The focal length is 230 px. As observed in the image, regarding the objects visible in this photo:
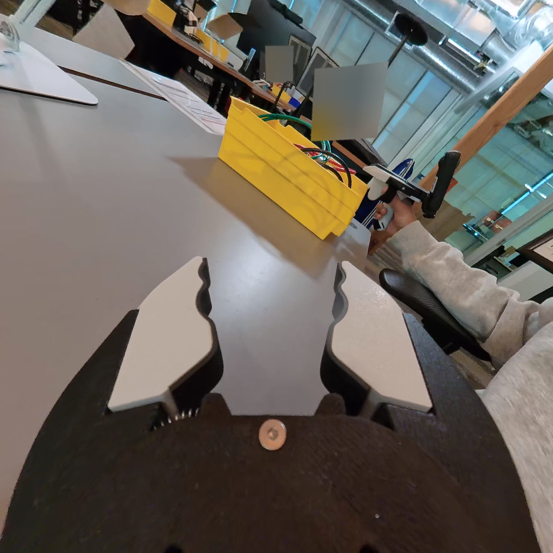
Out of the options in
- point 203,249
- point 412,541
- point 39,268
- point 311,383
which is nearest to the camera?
point 412,541

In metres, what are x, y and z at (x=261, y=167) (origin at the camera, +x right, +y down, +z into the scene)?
(-0.029, -0.205, 0.438)

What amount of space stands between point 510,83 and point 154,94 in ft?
16.683

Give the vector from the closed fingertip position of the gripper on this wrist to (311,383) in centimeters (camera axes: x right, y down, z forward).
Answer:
(3.2, 10.3, 5.7)

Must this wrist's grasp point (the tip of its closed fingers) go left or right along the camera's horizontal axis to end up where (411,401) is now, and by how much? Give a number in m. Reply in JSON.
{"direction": "right", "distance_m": 0.036}

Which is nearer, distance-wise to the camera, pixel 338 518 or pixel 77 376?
pixel 338 518

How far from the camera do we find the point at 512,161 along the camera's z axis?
4755mm

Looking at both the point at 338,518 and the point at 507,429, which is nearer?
the point at 338,518

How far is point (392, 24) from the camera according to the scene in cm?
451.5

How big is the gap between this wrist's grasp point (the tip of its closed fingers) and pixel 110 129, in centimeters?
34.2

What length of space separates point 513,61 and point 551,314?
15.198ft

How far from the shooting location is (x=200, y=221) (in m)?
0.280

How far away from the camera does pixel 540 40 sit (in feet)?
8.164

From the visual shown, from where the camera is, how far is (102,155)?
269mm

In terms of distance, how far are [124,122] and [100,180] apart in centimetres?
18.2

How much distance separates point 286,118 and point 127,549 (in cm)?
56.2

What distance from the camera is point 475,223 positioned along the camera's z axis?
16.215 ft

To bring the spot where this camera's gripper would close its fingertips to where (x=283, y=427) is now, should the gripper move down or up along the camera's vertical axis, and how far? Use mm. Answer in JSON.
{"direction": "down", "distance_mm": 43}

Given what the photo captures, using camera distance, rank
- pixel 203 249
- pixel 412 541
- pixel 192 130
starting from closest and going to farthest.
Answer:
pixel 412 541 → pixel 203 249 → pixel 192 130

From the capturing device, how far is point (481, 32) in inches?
136.84

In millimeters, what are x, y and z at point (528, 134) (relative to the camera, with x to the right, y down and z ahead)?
(4736, -2661, 4352)

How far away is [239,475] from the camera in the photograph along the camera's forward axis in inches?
1.74

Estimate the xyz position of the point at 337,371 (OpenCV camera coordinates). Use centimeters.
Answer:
(1.8, 2.9, 6.9)

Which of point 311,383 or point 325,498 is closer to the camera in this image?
point 325,498

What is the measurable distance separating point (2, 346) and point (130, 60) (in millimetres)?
2830

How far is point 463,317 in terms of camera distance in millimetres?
384

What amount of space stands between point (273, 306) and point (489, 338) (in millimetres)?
355
